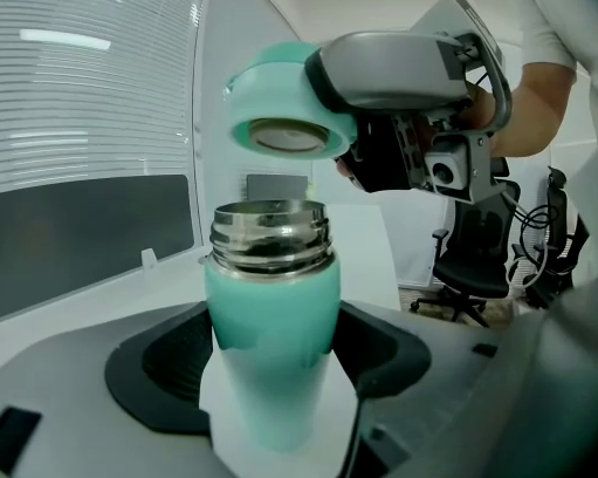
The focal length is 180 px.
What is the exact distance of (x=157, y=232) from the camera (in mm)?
397

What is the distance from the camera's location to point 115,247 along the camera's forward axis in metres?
0.293

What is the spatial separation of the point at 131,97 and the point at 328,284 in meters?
0.622

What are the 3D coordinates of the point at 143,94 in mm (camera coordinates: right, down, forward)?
(-424, -398, 277)

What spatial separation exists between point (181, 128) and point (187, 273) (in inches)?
18.01

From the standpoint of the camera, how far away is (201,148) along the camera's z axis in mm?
505

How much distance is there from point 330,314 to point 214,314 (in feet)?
0.156

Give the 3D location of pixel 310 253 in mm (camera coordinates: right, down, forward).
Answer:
(4, 5, 60)

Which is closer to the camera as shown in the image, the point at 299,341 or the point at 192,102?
the point at 299,341

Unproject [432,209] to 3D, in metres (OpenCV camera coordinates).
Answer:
(1.190, -0.234, 1.394)

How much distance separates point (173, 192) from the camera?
42.7 centimetres

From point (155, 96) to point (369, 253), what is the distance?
80.4 centimetres

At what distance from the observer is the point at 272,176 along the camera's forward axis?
904 mm

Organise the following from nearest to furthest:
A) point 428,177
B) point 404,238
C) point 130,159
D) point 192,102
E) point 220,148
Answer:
point 428,177
point 130,159
point 192,102
point 220,148
point 404,238

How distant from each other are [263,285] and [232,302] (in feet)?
0.049

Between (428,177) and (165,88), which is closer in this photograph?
(428,177)

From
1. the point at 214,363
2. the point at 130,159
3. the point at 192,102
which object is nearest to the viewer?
the point at 214,363

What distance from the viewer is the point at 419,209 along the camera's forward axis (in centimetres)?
142.9

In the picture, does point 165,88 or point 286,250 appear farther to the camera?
point 165,88

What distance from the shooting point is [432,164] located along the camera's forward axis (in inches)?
4.26

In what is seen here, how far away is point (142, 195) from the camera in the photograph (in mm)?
339

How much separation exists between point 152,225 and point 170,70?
502 millimetres

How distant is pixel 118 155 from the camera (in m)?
0.276
